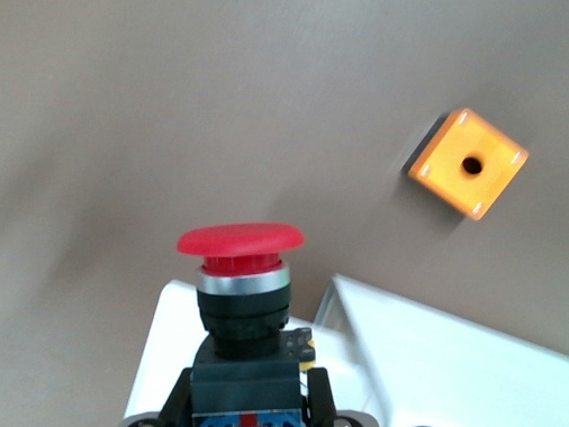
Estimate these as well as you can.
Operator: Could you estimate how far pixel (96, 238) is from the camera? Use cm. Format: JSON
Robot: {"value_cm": 49.6}
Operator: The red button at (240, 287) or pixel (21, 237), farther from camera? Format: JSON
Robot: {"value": "pixel (21, 237)"}
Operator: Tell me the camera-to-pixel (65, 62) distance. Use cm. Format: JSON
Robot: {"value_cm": 46.5}
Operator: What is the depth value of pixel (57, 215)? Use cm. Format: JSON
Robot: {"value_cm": 49.2}
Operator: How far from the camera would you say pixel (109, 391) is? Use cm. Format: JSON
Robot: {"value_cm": 52.8}
